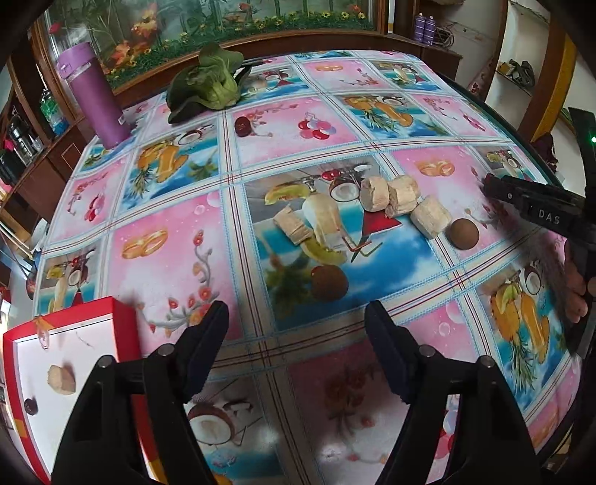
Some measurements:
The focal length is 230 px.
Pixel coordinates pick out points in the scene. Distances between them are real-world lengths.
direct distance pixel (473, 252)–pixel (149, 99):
62.2 centimeters
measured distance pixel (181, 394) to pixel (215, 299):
8.8 centimeters
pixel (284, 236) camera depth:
16.3 centimeters
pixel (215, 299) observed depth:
14.3 centimeters
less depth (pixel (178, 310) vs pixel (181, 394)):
Pixel (181, 394)
